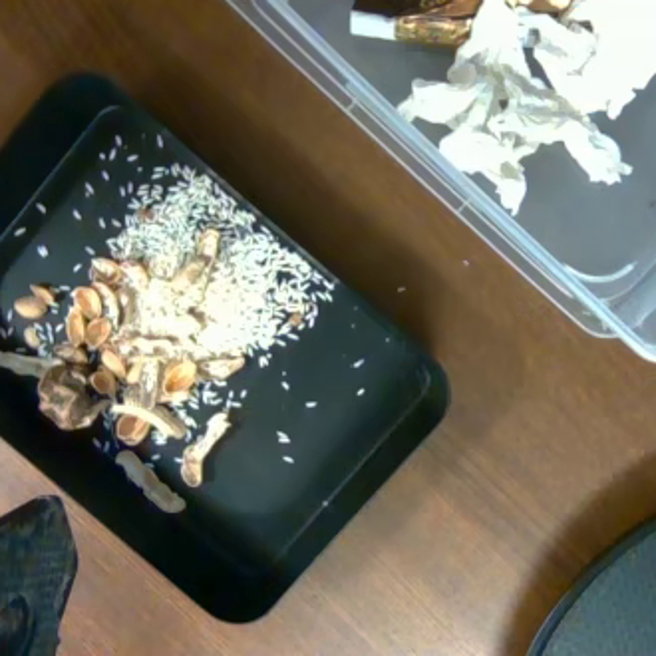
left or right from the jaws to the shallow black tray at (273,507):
Left.
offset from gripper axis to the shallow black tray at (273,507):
7.1 cm to the left, 20.6 cm down.
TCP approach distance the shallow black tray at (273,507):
21.8 cm.
